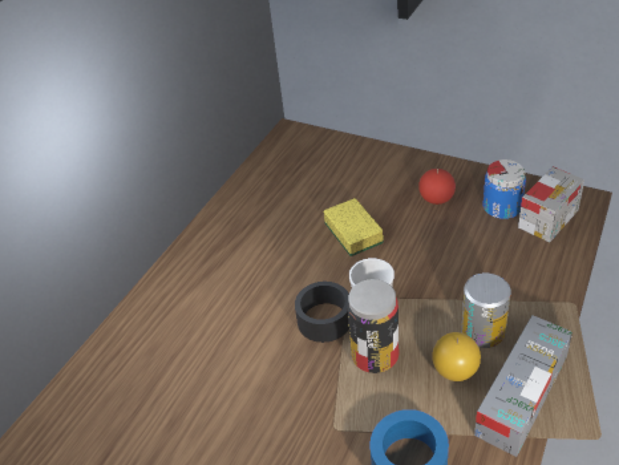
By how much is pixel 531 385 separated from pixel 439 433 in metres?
0.157

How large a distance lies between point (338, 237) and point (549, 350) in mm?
472

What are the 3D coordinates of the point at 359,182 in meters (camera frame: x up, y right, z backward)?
(0.106, 0.106, -1.556)

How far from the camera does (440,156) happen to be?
1.597 metres

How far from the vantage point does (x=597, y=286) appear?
2.266m

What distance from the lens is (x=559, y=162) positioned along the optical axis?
8.929ft

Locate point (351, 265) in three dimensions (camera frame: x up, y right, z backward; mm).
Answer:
(-61, 79, -1383)

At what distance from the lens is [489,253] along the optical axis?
1371 mm

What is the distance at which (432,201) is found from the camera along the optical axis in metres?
1.456

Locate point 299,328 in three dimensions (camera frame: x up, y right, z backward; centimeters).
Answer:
(-16.4, -1.6, -127.2)

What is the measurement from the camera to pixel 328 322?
1.224 metres

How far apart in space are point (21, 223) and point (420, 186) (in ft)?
2.407

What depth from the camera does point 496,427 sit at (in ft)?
3.448

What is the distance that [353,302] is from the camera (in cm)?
111.8

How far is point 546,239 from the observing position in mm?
1376
